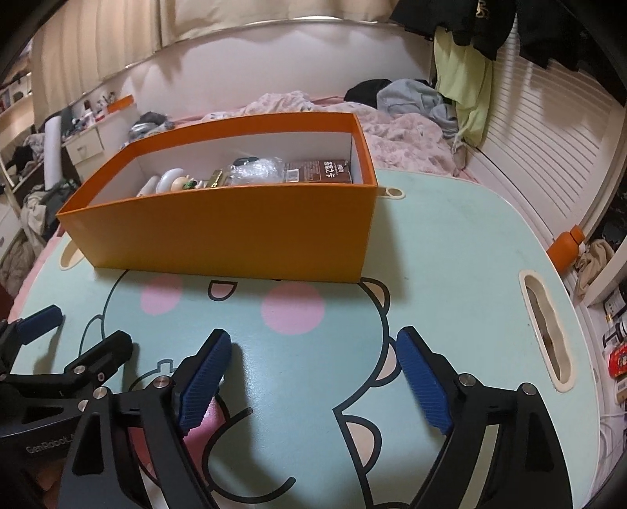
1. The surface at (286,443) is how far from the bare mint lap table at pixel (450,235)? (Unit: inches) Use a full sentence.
The bare mint lap table at pixel (450,235) and the surface at (286,443) sit about 7.3 in from each other.
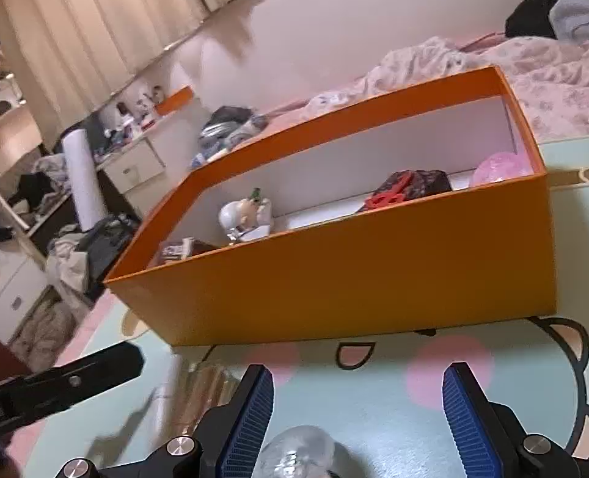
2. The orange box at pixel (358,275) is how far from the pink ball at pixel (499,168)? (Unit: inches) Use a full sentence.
The pink ball at pixel (499,168) and the orange box at pixel (358,275) sit about 4.5 in from each other.
